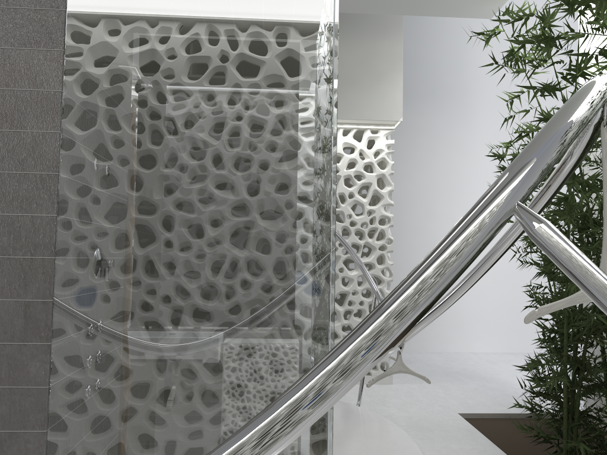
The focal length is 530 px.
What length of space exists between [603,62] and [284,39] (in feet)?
10.7

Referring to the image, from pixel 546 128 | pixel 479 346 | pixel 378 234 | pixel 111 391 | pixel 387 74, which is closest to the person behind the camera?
pixel 546 128

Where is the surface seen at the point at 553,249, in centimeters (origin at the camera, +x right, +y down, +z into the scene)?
(38, 3, 79)

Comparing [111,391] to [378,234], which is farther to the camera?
[378,234]

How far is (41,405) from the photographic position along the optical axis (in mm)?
1621

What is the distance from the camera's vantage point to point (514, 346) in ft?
28.7

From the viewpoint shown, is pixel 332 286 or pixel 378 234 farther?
pixel 378 234

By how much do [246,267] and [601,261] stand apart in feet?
3.35

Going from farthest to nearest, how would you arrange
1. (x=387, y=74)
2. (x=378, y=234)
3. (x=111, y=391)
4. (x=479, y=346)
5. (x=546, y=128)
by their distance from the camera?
(x=479, y=346) > (x=378, y=234) > (x=387, y=74) > (x=111, y=391) > (x=546, y=128)

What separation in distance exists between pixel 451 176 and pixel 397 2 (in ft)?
14.0

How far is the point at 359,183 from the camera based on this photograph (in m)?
6.45

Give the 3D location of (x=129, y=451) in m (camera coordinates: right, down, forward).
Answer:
(-0.54, 0.69, 1.63)

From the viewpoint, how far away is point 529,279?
8816 millimetres

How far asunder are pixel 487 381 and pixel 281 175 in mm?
5791

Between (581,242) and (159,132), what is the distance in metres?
3.41

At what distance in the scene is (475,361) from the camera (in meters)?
7.87

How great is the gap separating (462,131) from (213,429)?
8.16m

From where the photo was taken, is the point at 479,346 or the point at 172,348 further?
the point at 479,346

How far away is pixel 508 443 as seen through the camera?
4.48 m

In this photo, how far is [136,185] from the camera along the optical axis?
1.68 meters

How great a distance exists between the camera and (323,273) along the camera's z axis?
170 centimetres

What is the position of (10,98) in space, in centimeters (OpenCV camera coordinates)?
(-93, -41, 167)

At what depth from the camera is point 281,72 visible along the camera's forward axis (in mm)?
1727
